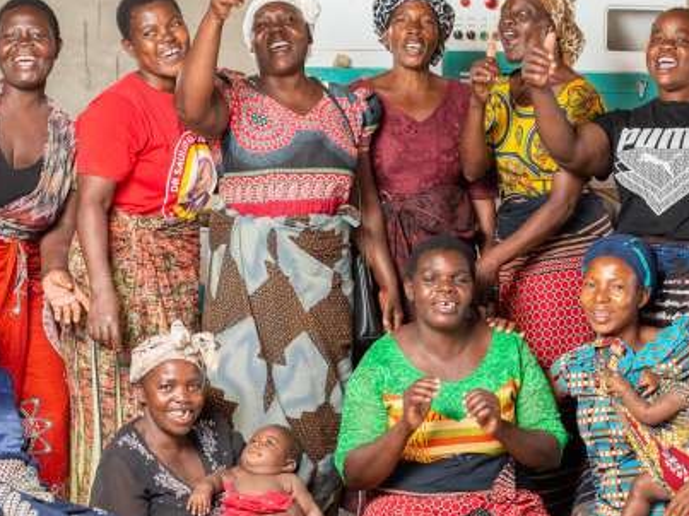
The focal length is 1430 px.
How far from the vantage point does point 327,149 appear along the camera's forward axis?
4079 millimetres

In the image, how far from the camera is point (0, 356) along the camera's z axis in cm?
425

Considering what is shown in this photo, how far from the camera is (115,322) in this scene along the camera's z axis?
3.99 m

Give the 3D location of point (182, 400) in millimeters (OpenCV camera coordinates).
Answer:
(-429, 377, 3759)

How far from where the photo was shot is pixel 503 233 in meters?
4.37

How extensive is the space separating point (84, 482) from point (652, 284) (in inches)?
69.3

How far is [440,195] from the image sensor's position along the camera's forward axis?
4.34 metres

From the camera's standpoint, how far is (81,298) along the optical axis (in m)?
4.10

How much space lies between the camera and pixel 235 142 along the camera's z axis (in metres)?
4.05

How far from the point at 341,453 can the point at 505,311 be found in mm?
866

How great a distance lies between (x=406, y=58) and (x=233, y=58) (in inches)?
173

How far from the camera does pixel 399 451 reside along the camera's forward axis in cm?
368

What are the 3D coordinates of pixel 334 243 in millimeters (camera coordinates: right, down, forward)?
(-30, -42, 4131)

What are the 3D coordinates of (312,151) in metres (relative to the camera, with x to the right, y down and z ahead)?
(-0.09, -0.30, 4.06)

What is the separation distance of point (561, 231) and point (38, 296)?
1.61 meters

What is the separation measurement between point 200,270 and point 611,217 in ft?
4.28

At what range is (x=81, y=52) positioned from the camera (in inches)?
346

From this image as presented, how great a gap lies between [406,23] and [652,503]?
157 centimetres
